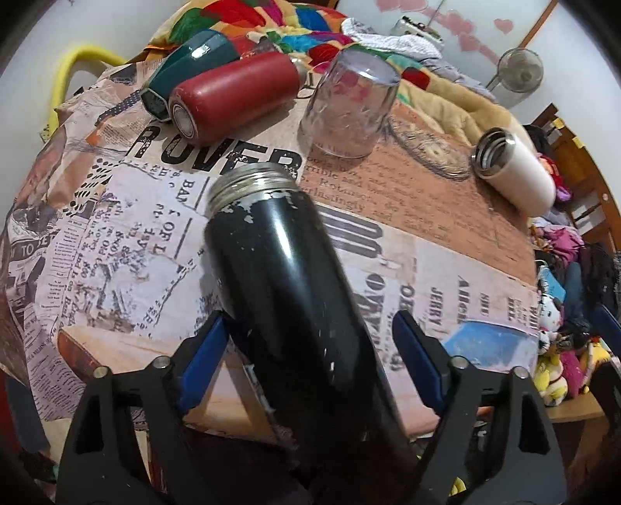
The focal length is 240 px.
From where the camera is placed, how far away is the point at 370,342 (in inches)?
3.91

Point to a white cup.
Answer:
(516,171)

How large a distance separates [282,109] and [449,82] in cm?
62.4

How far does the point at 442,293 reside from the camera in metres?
0.18

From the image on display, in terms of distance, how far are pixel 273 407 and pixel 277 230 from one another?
7.5cm

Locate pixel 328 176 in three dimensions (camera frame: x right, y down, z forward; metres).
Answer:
(0.014, -0.060, 0.188)

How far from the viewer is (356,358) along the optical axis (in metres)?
0.09

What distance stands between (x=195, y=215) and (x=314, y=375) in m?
0.13

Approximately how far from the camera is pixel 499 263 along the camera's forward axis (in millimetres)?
212

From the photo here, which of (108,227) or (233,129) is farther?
(233,129)

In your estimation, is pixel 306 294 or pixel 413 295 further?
pixel 413 295

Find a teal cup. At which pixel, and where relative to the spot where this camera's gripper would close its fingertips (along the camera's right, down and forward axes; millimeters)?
[190, 66], offset (-102, -191, 7)

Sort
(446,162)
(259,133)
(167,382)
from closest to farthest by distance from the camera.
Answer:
(167,382) < (259,133) < (446,162)

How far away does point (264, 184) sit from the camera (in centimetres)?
10.3

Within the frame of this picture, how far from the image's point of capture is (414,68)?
0.50m

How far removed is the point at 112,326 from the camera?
0.11m

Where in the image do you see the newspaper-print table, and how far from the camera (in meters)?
[427, 210], 0.204 meters

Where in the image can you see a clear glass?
(349, 105)

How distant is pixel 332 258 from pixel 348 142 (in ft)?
0.42

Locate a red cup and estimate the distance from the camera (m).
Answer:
[237, 97], 0.147 m

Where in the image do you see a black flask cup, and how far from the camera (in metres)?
(287, 280), 0.091 metres

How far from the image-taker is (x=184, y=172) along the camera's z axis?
0.16 metres

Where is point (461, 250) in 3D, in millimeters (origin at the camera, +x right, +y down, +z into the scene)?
(146, 0, 199)
